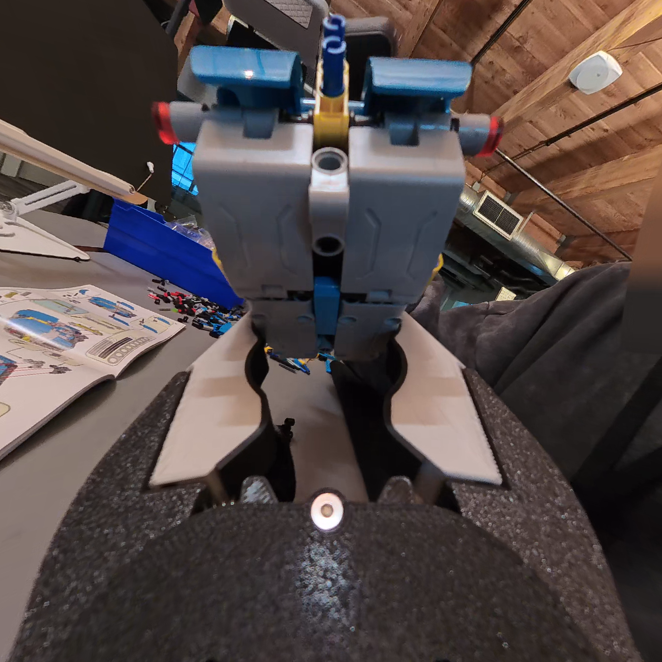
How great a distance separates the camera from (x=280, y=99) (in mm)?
62

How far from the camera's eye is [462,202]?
3639 mm

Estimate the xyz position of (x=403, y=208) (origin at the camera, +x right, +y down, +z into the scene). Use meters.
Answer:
(0.016, -0.027, 0.062)

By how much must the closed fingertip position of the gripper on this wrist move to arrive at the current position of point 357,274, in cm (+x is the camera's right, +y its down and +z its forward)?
(0.7, -0.2, -7.4)

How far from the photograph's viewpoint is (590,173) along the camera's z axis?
3077mm

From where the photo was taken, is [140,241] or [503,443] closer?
[503,443]

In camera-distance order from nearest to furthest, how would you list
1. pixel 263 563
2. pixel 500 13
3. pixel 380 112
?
1. pixel 263 563
2. pixel 380 112
3. pixel 500 13

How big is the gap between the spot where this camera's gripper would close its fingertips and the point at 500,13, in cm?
358.1

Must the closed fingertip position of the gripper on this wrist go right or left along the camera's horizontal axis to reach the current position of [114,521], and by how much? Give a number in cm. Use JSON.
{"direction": "left", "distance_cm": 4.2}

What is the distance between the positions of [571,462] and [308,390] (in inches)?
12.41

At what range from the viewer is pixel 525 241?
12.709 ft

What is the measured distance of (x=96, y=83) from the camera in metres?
0.372

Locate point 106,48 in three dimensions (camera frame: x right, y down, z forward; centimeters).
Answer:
(-30.7, -38.6, 38.0)

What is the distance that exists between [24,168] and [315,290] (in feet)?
18.273

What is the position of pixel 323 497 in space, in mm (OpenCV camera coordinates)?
(-2, 33, 55)

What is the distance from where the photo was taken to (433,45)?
2727mm

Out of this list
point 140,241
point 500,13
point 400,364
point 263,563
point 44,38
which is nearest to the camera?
point 263,563

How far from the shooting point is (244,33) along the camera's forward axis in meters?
0.743

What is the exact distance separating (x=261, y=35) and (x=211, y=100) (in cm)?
512.5

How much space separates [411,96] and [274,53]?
3.1 centimetres

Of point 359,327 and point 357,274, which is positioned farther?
point 359,327

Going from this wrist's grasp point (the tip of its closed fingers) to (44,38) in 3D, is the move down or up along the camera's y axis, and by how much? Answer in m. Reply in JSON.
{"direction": "up", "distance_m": 0.309}

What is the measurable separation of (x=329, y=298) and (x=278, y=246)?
0.024 m

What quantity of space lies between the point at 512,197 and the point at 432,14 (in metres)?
2.639

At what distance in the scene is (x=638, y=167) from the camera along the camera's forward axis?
2624mm

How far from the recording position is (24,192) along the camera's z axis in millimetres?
3127

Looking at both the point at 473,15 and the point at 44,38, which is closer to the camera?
the point at 44,38
